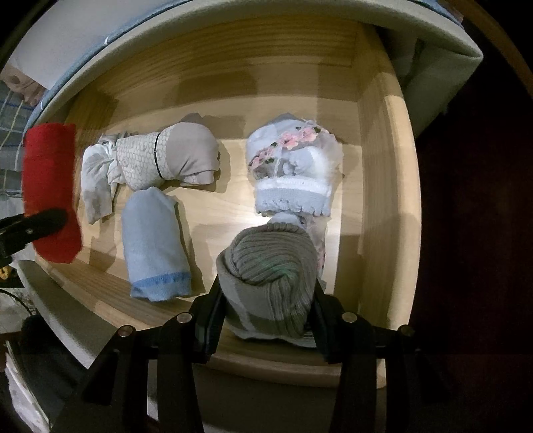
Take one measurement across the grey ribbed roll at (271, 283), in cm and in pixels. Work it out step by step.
Actual span ~ 4.2 cm
Edges: (219, 281), (314, 285)
Span in the image = sqrt((314 - 219)**2 + (285 - 281)**2) = 95 px
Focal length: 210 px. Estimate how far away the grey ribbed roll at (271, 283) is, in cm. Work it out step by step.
Distance from the camera = focal length * actual span / span in the image = 210 * 4.2 / 95 = 9.3 cm
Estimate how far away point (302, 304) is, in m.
0.08
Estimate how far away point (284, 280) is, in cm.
8.0
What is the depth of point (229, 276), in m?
0.09
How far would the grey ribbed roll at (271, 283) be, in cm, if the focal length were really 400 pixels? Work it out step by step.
Distance from the camera = focal length * actual span / span in the image = 400 * 4.2 / 95 = 17.7 cm
